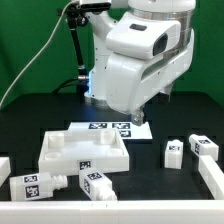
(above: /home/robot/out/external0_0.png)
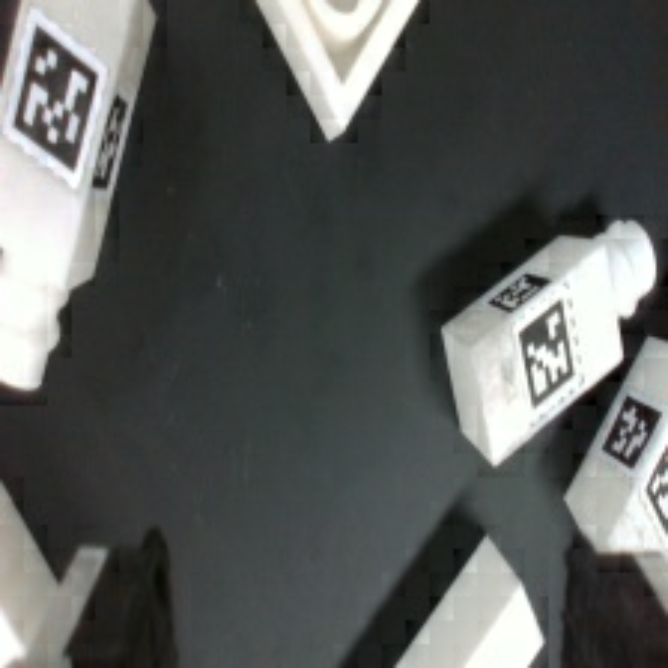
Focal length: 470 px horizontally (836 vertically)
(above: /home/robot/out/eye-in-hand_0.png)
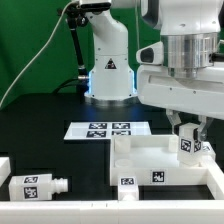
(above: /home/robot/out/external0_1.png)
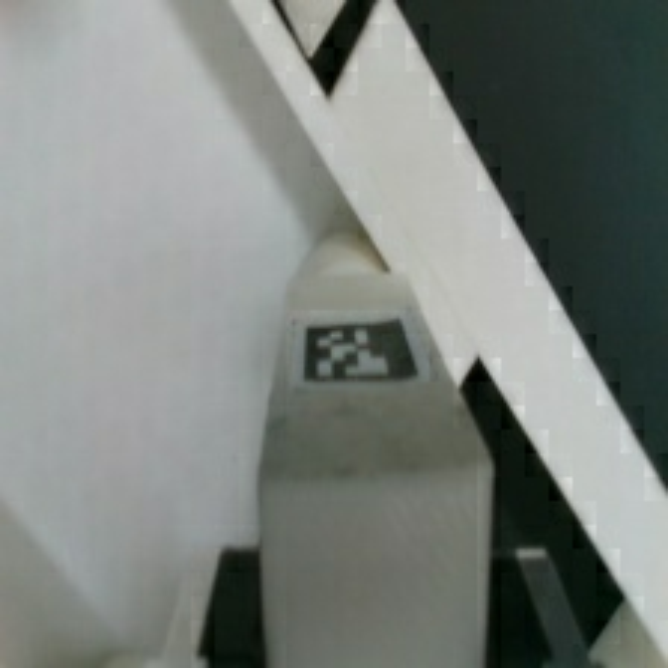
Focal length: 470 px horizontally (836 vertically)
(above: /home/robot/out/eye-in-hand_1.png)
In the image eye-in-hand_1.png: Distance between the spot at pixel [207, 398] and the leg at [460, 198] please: 8.8 cm
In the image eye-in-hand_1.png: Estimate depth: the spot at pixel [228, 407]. 15.5 cm
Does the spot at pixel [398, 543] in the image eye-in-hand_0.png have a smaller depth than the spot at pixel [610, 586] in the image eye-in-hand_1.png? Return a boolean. false
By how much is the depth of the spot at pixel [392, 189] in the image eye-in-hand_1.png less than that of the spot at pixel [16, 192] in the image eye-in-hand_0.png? 3.2 cm
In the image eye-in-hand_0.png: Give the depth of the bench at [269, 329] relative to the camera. 19.9 cm
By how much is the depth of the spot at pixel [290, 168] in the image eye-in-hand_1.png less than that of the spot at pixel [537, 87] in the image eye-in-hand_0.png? 7.2 cm
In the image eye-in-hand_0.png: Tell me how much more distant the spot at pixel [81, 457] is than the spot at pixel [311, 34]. 2.8 cm
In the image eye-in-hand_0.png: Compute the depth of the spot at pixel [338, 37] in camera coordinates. 16.6 cm
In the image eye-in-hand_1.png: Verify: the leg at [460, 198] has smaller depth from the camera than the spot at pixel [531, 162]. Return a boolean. true
